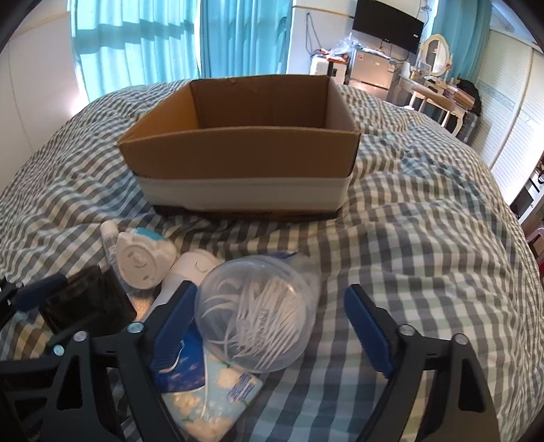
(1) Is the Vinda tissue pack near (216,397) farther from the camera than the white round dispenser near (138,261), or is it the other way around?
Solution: The more distant is the white round dispenser.
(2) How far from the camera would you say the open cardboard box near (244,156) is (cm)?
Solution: Somewhere near 16.7 centimeters.
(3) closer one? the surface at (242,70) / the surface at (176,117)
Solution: It looks like the surface at (176,117) is nearer.
